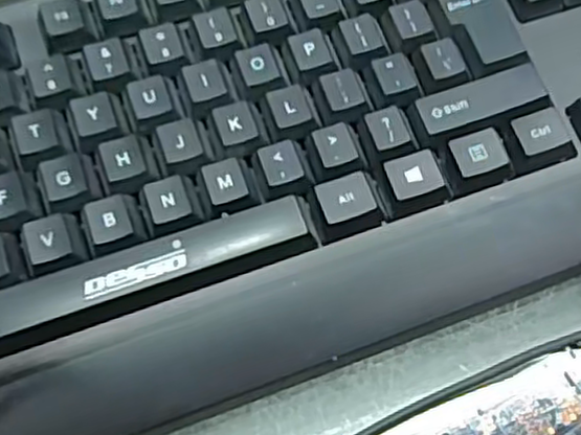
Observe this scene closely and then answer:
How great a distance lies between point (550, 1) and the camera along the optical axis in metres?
0.279

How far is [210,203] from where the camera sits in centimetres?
25.9

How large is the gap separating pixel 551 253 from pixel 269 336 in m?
0.100

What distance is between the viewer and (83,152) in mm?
269

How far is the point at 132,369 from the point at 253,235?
5.7cm

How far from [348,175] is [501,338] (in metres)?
0.078

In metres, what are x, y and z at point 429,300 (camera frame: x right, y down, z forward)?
(0.048, 0.028, 0.253)

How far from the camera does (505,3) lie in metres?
0.280

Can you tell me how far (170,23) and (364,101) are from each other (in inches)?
2.98

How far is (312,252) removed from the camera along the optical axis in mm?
254

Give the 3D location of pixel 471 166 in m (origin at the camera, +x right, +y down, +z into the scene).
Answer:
(0.063, -0.017, 0.255)

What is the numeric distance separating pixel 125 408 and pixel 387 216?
0.104 metres

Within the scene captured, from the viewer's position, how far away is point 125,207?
0.261 meters

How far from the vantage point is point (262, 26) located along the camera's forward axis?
28.0 centimetres

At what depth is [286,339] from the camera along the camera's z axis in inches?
9.95

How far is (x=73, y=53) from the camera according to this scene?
28.3 centimetres

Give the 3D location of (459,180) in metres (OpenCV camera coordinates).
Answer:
(0.059, -0.013, 0.257)

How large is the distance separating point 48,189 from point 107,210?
0.020 m
